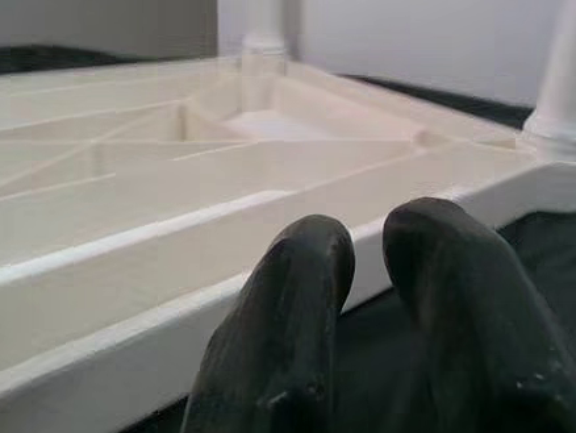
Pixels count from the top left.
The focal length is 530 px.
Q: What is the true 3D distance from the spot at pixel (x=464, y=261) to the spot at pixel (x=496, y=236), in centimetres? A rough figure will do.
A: The distance is about 1 cm.
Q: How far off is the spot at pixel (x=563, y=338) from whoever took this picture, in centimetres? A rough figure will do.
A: It's roughly 6 cm from the lens.
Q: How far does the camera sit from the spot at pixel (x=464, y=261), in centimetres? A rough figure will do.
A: Somewhere near 7 cm.
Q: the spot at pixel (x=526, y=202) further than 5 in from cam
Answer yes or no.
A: yes
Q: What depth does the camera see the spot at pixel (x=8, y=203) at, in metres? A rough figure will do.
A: Somewhere near 0.21 m.
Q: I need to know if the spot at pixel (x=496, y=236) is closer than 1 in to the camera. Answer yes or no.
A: no
